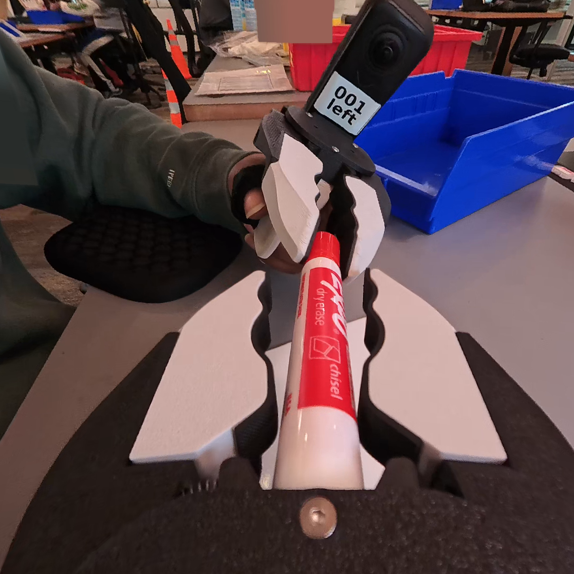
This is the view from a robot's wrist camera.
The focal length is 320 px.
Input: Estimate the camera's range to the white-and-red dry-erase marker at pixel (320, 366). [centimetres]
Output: 8.0
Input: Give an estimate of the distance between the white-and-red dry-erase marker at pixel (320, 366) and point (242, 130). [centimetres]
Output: 64.0
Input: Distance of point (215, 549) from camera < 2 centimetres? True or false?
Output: false
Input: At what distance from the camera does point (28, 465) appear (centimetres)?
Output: 18.8
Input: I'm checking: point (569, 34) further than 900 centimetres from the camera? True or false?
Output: false
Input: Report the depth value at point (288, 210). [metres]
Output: 0.147
